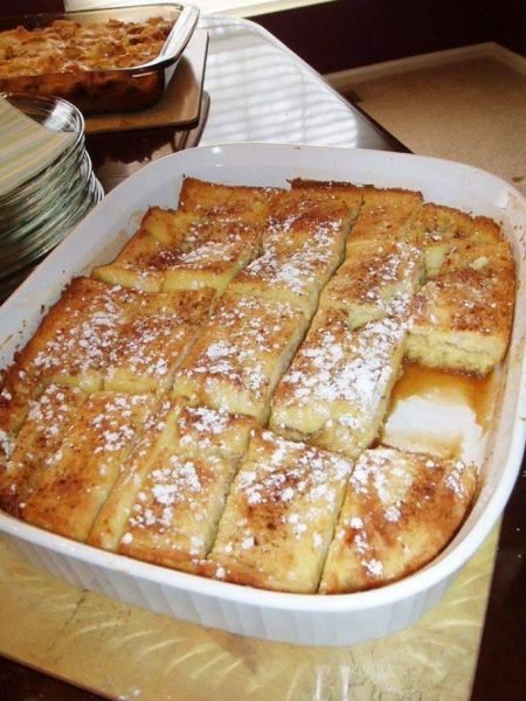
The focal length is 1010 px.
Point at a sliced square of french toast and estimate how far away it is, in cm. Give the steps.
Location: (182, 252)
Edge pixels: (94, 270), (260, 240)
Size in pixels = √((260 - 94)² + (270 - 240)²) = 169 px
True size ≈ 8.5 cm
Depth = focal length × true size / size in pixels = 1010 × 8.5 / 169 = 50.8 cm
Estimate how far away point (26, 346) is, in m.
0.462
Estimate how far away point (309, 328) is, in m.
0.478
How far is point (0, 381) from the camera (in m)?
0.445
